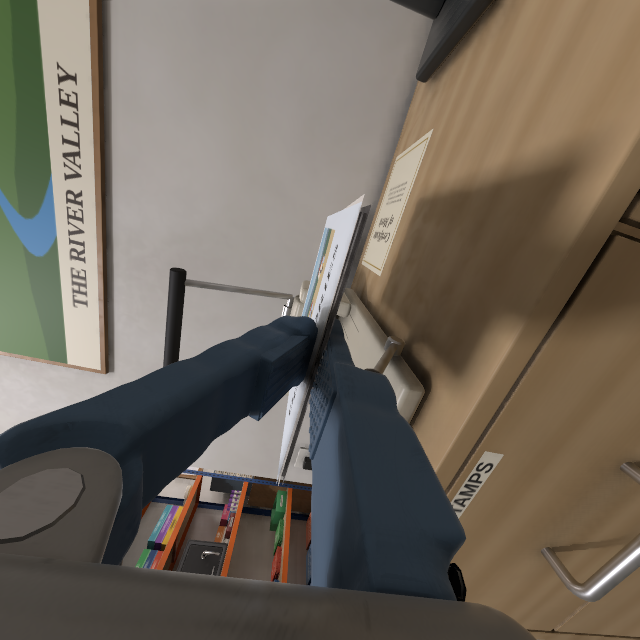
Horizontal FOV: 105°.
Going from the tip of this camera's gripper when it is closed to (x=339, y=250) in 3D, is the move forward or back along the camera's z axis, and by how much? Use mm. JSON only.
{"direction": "back", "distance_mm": 32}

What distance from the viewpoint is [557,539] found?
222 millimetres

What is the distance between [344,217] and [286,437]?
0.416ft

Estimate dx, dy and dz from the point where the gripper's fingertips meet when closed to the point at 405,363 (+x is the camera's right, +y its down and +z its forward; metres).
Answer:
(0.088, 0.031, 0.100)

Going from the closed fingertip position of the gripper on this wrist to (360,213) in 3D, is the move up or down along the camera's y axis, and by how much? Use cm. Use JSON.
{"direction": "up", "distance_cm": 5.1}

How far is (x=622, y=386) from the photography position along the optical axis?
0.163 metres

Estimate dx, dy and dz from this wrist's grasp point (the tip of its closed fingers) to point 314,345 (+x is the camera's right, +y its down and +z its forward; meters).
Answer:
(0.000, 0.001, -0.025)

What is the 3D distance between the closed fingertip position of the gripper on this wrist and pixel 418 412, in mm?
138

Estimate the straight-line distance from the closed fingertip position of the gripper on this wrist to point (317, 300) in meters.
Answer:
0.031

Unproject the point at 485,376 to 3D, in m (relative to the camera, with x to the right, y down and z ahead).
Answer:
(0.108, 0.037, 0.160)

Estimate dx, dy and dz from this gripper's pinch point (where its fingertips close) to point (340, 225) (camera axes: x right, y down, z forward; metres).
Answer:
(0.014, -0.063, -0.011)

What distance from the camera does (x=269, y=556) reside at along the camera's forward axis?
2216 millimetres

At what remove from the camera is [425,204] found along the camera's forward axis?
0.999 ft

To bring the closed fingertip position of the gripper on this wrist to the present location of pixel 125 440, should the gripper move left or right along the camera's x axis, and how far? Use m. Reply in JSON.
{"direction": "left", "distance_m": 0.035}

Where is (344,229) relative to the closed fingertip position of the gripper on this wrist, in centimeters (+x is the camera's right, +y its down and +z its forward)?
(1.4, -5.3, -3.1)

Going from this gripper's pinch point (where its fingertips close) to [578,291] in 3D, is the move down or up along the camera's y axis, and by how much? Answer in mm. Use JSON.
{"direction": "up", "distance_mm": 28}

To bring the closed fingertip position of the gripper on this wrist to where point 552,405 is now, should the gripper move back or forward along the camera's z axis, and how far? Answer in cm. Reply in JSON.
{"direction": "forward", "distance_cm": 2.2}

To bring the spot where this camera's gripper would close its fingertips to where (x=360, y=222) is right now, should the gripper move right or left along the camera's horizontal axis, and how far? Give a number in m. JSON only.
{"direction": "right", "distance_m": 0.017}

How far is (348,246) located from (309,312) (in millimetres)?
116

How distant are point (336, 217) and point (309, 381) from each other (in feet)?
0.370
